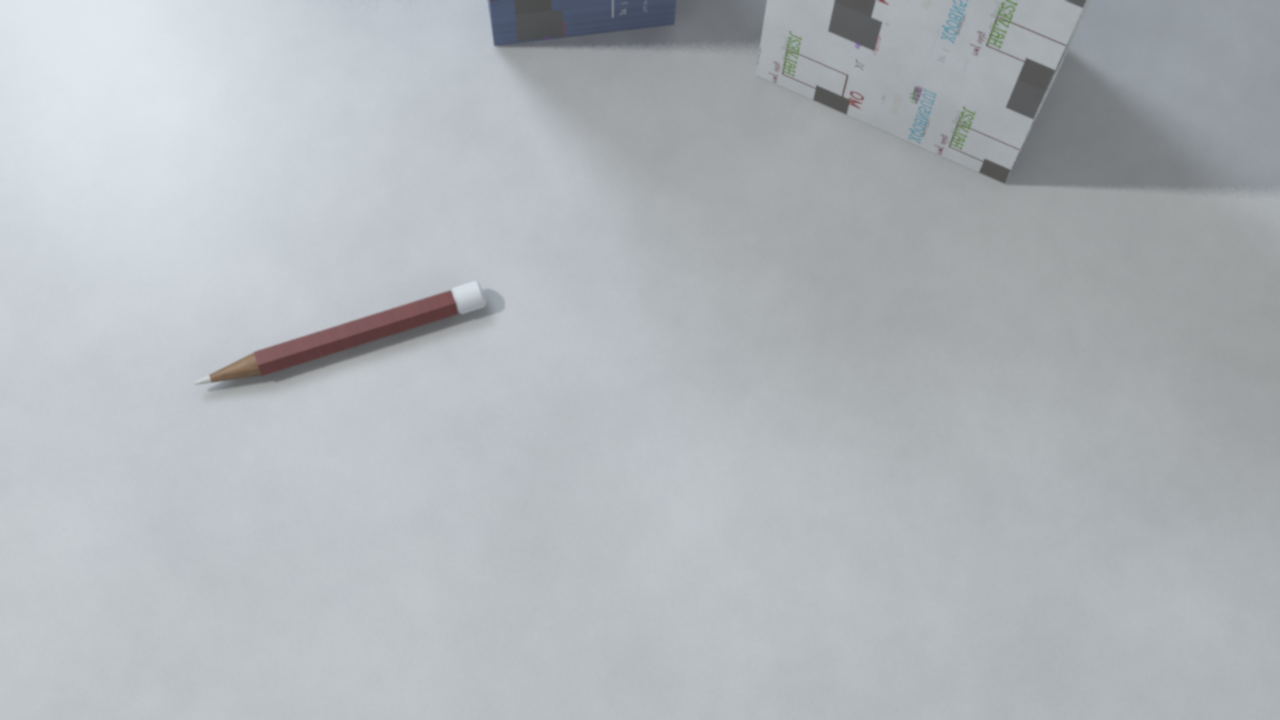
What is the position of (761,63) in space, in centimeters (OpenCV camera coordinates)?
(4.4, -10.6, 63.5)

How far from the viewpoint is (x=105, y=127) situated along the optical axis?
24.77 inches

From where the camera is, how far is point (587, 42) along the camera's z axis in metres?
0.647

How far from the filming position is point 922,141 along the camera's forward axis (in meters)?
0.629

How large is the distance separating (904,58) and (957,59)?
20mm

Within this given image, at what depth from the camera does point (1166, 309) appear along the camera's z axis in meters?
0.611

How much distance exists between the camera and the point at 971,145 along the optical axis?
2.024 ft

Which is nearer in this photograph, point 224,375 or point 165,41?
point 224,375

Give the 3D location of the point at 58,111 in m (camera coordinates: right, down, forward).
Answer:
(-0.207, -0.089, 0.631)

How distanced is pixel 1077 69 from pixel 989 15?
0.110 m

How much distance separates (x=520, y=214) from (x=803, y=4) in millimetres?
121

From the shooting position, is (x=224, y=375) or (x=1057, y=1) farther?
(x=224, y=375)

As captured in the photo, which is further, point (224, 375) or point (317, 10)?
point (317, 10)

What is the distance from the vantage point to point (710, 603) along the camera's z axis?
0.567 meters

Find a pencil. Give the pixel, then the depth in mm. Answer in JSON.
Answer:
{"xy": [353, 333], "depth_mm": 591}

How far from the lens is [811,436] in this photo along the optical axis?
0.590 meters

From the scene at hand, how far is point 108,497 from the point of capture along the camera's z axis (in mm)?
576

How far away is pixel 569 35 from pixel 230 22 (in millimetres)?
124
